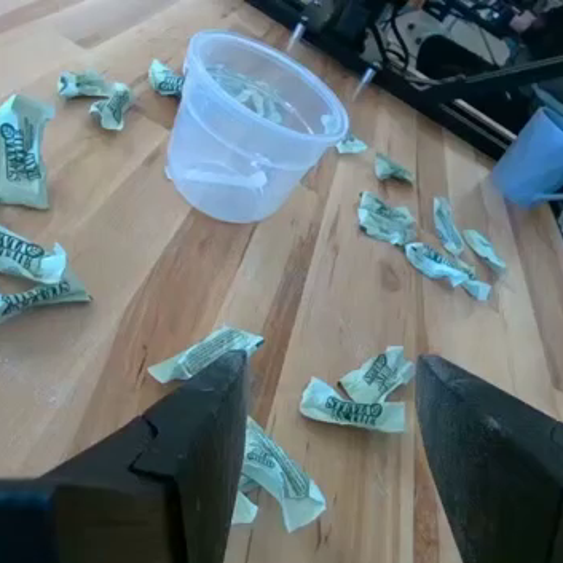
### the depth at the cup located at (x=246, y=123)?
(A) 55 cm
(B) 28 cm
B

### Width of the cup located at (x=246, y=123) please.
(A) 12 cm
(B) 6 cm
A

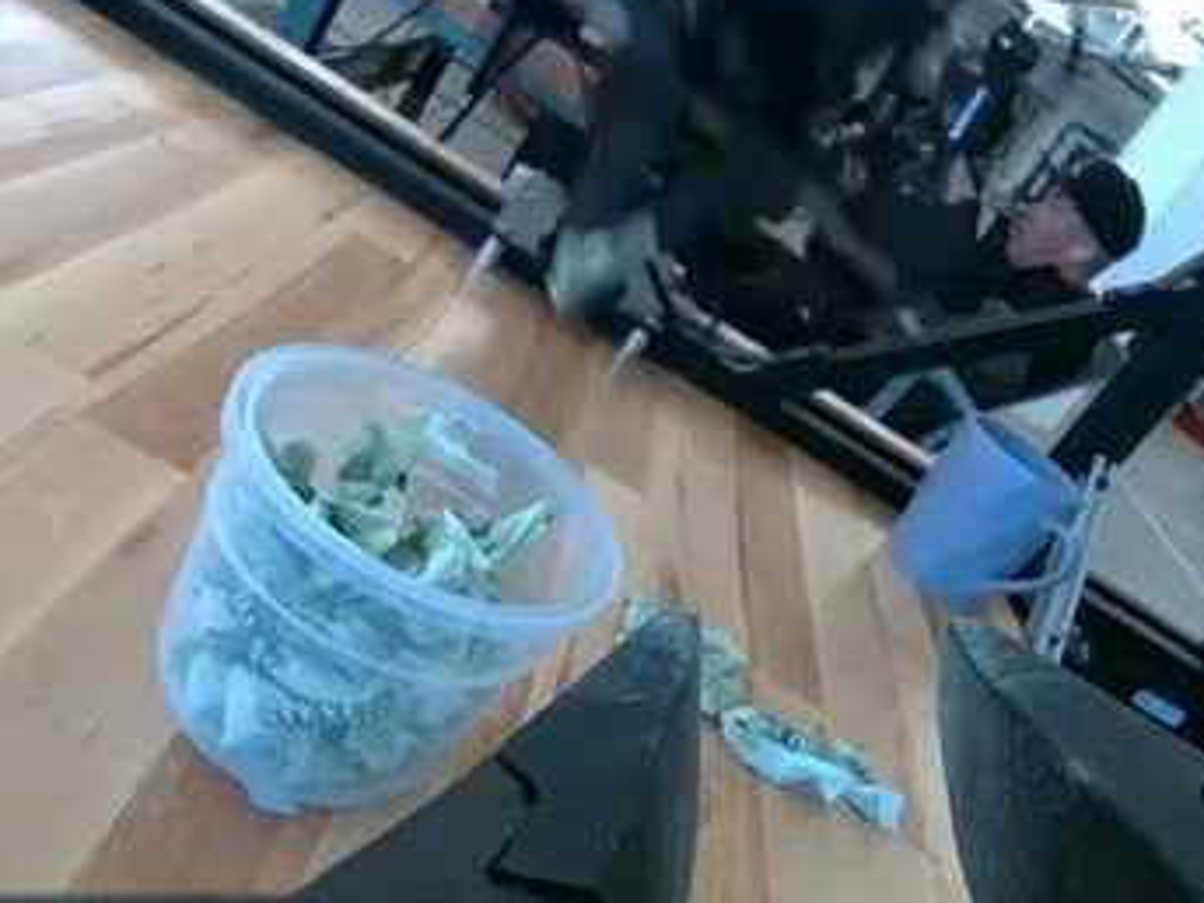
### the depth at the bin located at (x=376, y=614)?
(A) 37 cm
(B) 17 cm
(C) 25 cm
C

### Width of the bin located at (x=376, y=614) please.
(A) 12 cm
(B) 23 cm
A

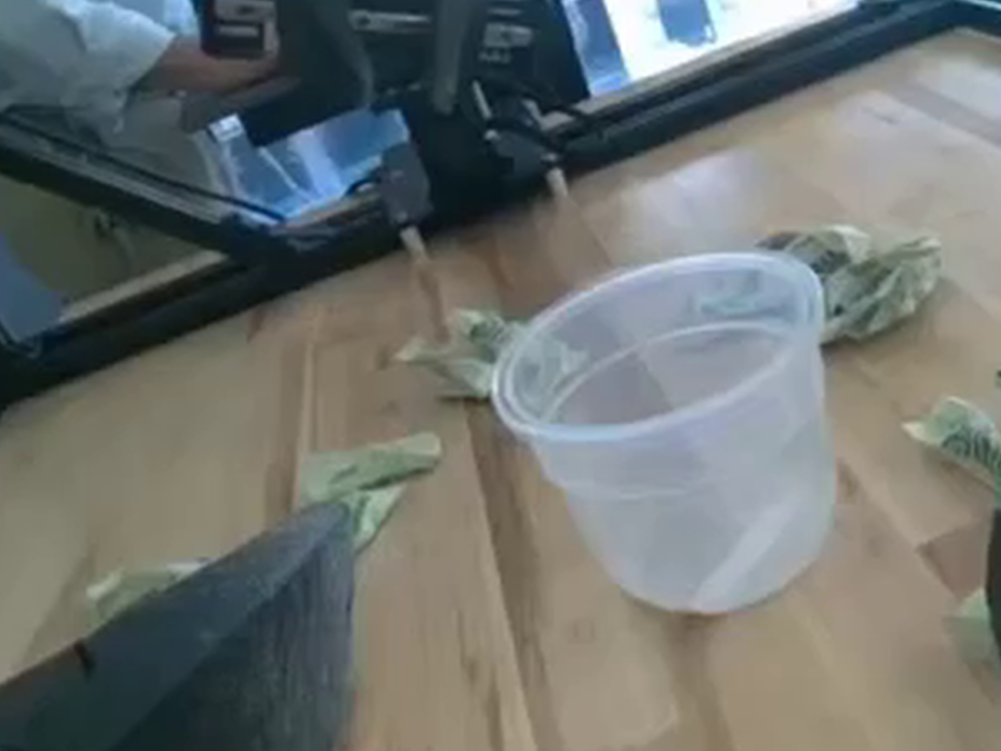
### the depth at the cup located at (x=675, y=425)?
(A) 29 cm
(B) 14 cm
A

